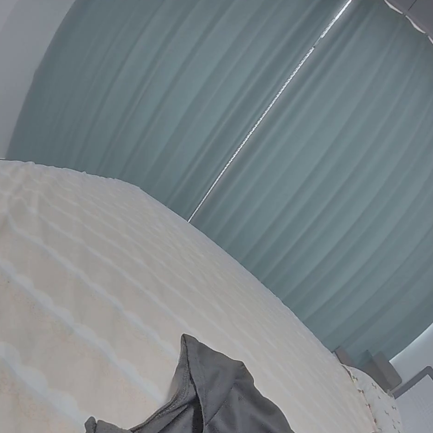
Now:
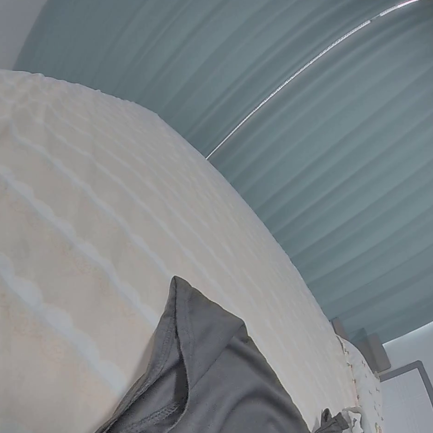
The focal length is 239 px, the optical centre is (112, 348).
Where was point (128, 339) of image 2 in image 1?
[130, 414]
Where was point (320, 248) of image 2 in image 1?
[309, 284]
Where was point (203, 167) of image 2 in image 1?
[186, 232]
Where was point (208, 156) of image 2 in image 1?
[191, 216]
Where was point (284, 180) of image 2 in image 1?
[264, 227]
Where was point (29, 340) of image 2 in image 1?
[38, 424]
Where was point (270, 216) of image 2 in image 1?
[257, 264]
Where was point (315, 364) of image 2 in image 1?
[325, 401]
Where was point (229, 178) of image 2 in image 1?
[213, 235]
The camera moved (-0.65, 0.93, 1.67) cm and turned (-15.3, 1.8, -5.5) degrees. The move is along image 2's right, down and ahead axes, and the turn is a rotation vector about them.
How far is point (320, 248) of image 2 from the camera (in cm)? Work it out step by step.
Same point in image 1: (309, 284)
Lens distortion: too large to triangulate
Depth by eye ≈ 105.9 cm
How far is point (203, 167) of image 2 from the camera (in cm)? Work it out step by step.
Same point in image 1: (186, 232)
Lens distortion: too large to triangulate
Depth by eye ≈ 69.7 cm
